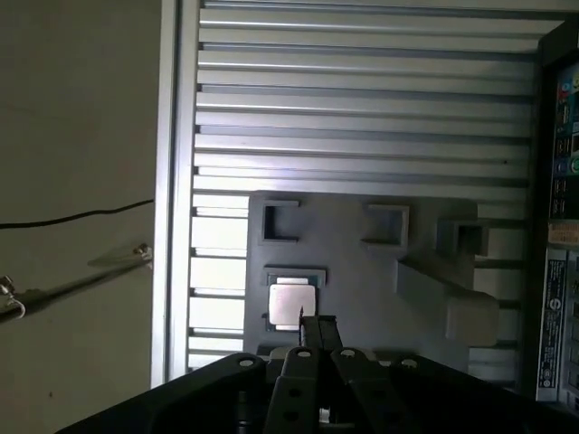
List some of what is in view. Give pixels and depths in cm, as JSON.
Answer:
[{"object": "cpu", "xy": [291, 303], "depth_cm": 32.7}, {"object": "grey fixture plate", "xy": [362, 270], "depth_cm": 34.0}]

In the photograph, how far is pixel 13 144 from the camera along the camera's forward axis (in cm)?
117.2

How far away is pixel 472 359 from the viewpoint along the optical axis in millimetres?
348

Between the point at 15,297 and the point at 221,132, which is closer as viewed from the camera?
the point at 221,132

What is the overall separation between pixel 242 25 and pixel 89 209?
3.450ft

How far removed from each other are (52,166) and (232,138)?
111.2cm

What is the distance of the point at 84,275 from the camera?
1186mm

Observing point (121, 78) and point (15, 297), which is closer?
point (15, 297)

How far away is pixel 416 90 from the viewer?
340 mm

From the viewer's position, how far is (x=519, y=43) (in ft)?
1.101

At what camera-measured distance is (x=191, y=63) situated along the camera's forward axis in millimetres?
343

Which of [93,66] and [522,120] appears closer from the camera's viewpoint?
[522,120]

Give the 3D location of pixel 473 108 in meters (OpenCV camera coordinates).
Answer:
(0.175, -0.108, 0.339)

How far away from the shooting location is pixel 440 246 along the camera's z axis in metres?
0.329

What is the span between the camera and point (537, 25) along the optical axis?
1.099 ft

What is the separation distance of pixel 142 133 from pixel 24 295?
2.692 feet

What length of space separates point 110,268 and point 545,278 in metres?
1.200

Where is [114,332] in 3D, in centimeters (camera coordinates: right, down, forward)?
(-59.4, 37.5, 119.8)
